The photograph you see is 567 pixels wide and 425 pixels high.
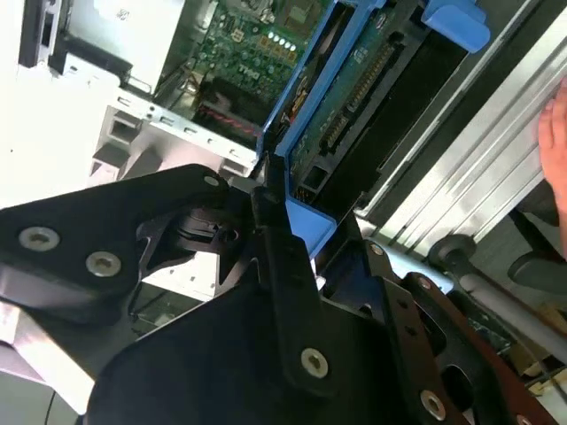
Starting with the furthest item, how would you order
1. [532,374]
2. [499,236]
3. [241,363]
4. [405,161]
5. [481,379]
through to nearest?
[532,374], [499,236], [405,161], [481,379], [241,363]

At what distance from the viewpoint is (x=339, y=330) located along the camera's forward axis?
8.2 cm

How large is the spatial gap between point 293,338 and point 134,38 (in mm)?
300

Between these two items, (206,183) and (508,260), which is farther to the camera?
(508,260)

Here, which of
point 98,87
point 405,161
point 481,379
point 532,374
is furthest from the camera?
point 532,374

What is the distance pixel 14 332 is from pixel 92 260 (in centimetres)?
2.0

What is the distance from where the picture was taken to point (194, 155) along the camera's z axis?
50.9cm

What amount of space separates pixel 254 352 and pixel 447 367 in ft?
0.196

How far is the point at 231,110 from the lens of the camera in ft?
1.086

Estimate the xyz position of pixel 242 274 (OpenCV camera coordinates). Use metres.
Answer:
(-0.011, 0.017, 0.095)

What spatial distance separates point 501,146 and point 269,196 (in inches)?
20.76

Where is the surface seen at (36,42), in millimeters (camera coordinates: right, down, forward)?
(-194, -134, 275)

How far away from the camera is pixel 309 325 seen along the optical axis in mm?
70

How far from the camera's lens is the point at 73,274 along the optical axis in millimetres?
62

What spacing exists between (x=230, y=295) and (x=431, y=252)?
24.07 inches

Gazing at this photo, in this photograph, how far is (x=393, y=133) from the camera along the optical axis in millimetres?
122

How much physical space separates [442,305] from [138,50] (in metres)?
0.296

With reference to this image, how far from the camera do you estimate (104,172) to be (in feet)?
1.572

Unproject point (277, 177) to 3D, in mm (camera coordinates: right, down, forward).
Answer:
(-1, -12, 130)

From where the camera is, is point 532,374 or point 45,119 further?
point 532,374

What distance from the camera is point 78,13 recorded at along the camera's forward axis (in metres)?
0.273

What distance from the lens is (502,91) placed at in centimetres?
47.2

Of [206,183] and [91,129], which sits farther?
[91,129]
